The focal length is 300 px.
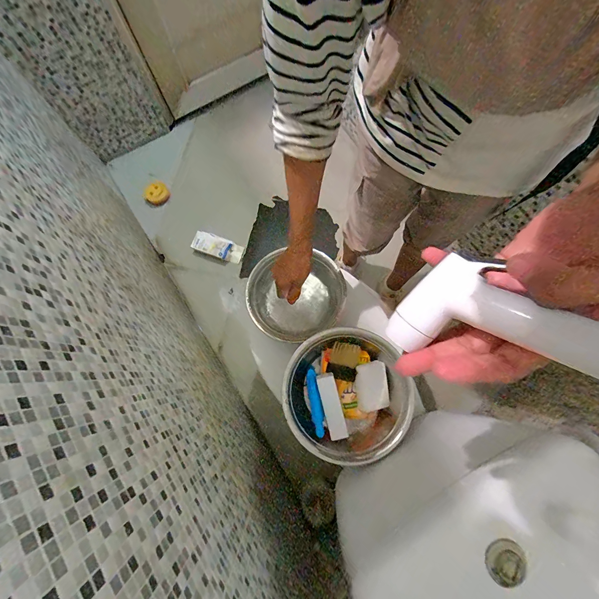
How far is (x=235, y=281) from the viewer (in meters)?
1.262

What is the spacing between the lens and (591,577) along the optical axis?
1.143 ft

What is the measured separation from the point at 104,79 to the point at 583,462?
5.178 ft

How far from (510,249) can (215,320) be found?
1119 millimetres

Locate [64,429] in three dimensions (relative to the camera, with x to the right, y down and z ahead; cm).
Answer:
(-24.3, 13.4, 30.9)

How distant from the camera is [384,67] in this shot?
414mm

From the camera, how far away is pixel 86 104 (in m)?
1.061

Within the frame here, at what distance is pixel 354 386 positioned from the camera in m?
0.681

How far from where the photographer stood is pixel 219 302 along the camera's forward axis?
1230mm

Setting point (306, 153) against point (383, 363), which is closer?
point (306, 153)

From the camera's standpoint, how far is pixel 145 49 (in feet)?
3.470

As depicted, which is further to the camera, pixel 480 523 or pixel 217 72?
pixel 217 72

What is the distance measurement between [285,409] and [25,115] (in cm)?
92.4

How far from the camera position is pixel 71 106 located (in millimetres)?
1041

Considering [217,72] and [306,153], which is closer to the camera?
[306,153]

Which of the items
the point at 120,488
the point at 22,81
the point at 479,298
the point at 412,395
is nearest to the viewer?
the point at 479,298

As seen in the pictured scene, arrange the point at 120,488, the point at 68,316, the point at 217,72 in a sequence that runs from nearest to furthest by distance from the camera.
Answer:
the point at 120,488 → the point at 68,316 → the point at 217,72

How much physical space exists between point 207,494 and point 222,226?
1.217 metres

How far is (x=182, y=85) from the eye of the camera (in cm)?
126.3

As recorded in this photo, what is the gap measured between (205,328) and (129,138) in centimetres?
90.8

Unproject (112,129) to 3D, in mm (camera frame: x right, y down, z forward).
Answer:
(-769, -697, 1225)

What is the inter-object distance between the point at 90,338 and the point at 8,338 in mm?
144

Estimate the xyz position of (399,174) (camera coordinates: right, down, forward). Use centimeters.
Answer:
(18.6, -23.3, 55.7)
